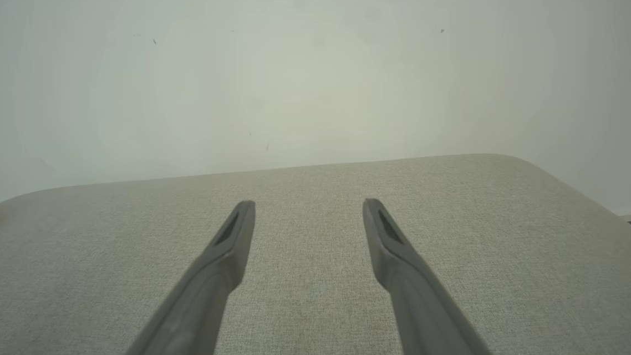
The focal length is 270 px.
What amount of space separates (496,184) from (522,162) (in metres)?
0.14

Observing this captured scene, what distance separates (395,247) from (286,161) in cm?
58.6

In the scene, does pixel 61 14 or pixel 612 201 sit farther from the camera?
pixel 612 201

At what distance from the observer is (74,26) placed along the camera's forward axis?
0.57 metres

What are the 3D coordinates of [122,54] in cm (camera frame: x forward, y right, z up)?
(58.7, -40.7, 26.1)

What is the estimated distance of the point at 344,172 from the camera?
0.44 metres

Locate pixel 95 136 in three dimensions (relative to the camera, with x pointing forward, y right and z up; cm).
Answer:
(65.9, -53.3, 9.9)

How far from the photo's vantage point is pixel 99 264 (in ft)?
0.93

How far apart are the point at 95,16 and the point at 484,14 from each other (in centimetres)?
77.3

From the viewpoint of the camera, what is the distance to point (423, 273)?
7.2 cm

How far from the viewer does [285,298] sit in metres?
0.22

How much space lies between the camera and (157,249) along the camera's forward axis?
295mm

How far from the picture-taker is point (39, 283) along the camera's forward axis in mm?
267

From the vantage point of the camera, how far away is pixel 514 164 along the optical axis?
0.43m

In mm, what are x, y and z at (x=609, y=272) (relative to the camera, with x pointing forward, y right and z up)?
(213, 256, -81)

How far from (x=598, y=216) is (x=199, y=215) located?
47.5 centimetres

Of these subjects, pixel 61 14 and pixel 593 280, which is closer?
pixel 593 280

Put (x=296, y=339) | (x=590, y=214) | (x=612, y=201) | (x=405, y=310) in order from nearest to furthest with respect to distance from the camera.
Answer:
(x=405, y=310) → (x=296, y=339) → (x=590, y=214) → (x=612, y=201)

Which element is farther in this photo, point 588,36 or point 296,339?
point 588,36

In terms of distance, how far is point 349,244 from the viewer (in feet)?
0.89

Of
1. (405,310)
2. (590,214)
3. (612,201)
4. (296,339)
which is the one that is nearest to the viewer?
(405,310)

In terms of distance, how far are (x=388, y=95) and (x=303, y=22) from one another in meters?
0.23

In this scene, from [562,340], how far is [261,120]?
0.59 meters
